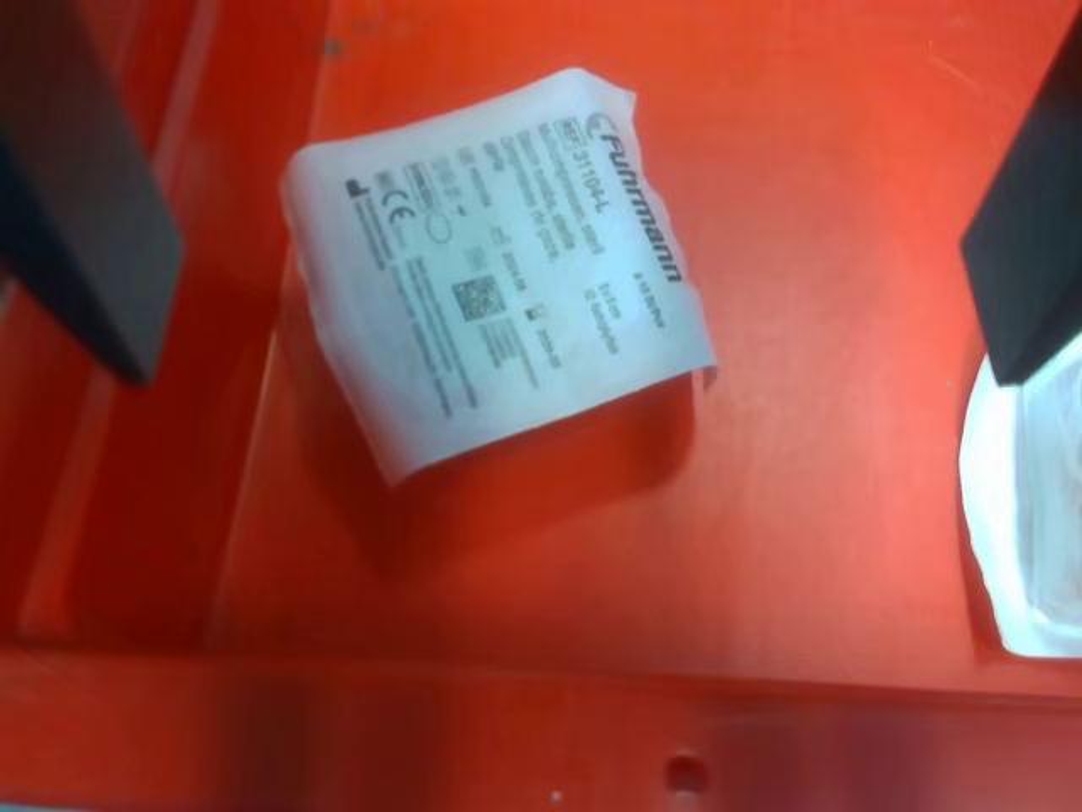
**To pick up the small white printed bandage packet at [494, 264], how wide is it across (inches)?**
3 inches.

**Need depth of the small white printed bandage packet at [494, 264] from the camera. Measure in inches.**
8 inches.

